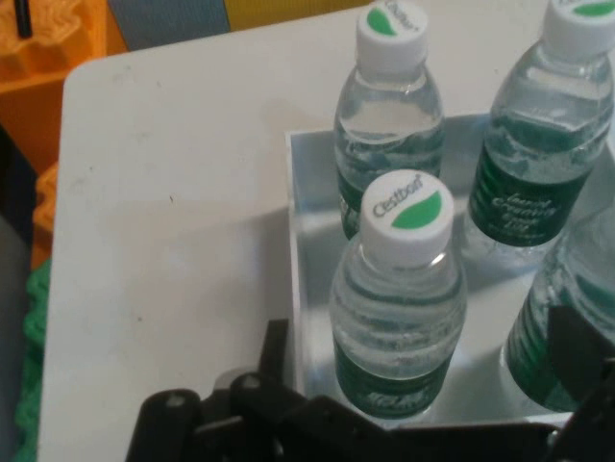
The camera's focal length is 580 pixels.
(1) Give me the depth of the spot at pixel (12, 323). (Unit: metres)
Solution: Maybe 0.824 metres.
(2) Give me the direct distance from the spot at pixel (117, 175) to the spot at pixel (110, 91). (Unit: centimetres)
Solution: It comes to 10.4 centimetres.
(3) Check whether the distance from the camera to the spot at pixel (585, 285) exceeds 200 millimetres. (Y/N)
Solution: Y.
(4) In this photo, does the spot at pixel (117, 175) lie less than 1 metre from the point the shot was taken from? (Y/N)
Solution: Y.
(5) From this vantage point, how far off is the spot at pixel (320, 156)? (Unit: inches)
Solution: 15.4 inches from the camera.
